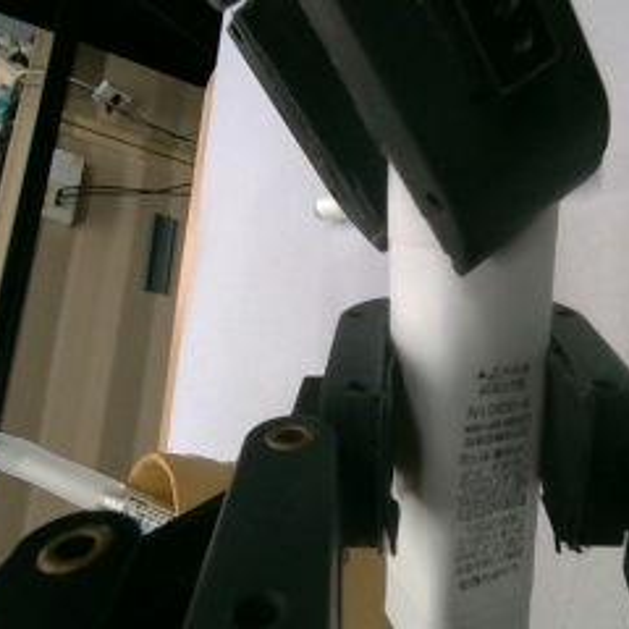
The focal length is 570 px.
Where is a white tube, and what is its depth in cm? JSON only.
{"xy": [470, 321], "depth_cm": 6.8}
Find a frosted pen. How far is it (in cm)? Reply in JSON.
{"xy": [19, 457], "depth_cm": 18.7}
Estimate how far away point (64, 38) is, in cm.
134.8
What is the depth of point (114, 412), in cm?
135.2
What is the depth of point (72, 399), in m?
1.301
